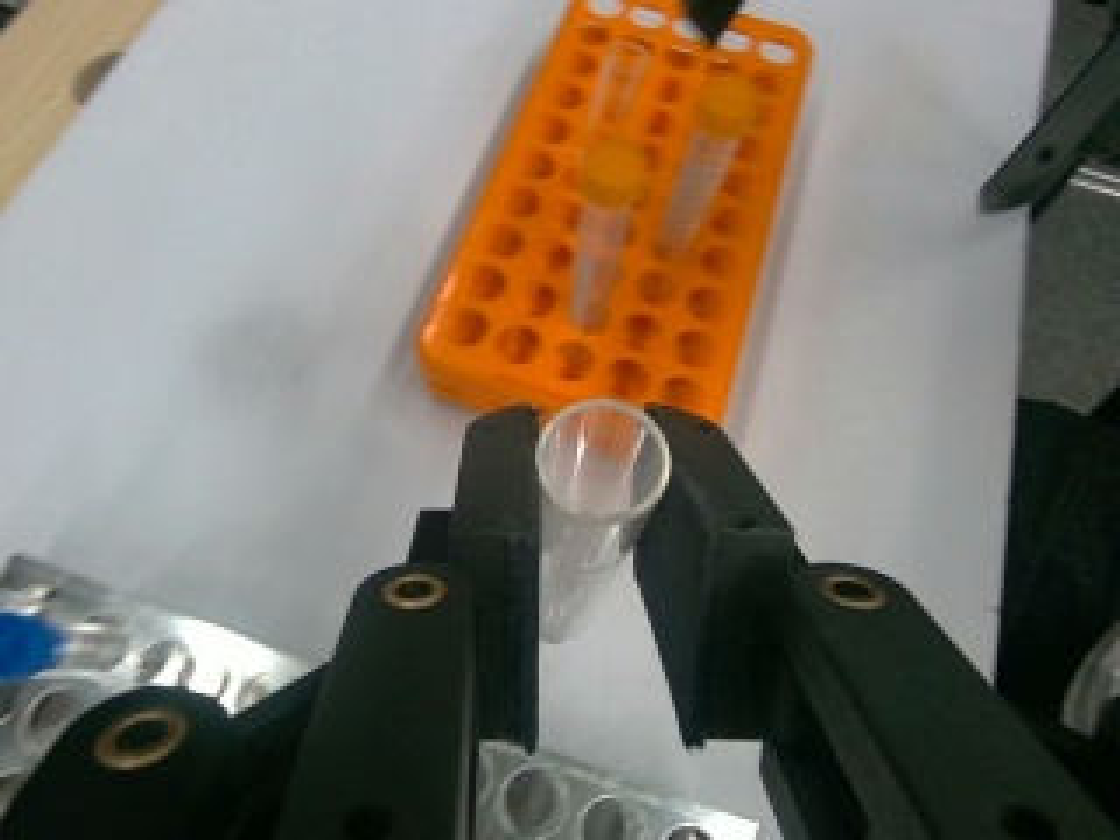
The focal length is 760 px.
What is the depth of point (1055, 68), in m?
1.370
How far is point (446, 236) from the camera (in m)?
0.383
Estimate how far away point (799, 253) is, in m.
0.385
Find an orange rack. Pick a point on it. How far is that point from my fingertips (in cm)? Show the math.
Where the fingertips would meet: pixel (583, 470), depth ~ 11.4 cm
Orange rack: pixel (505, 351), depth ~ 30.9 cm
Forward = object depth - fingertip depth = 30.9 - 11.4 = 19.5 cm
Right of the fingertips ~ -1.5 cm
Down from the fingertips ~ -3.5 cm
Distance = sqrt(forward**2 + right**2 + down**2) = sqrt(19.5**2 + (-1.5)**2 + (-3.5)**2) = 19.9 cm
